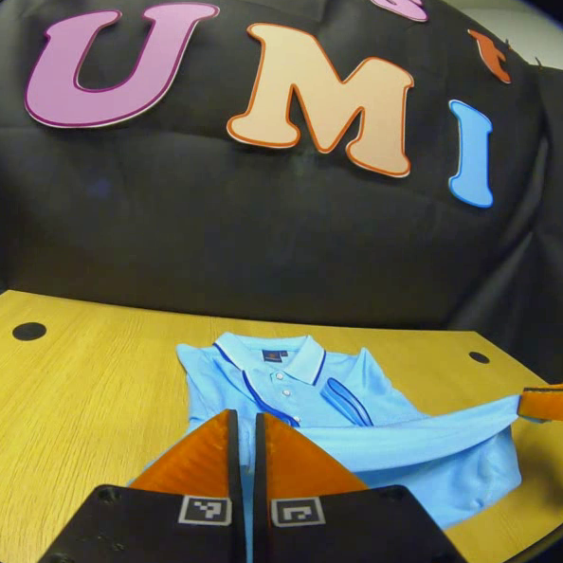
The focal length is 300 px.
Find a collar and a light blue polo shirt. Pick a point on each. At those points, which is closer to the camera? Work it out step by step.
Collar: at (239, 348), depth ~ 42.5 cm
Light blue polo shirt: at (315, 395), depth ~ 34.9 cm
Comparison: 34.9 < 42.5
Closer: light blue polo shirt
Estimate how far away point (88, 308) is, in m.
0.467
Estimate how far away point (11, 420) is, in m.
0.207
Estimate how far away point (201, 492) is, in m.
0.074
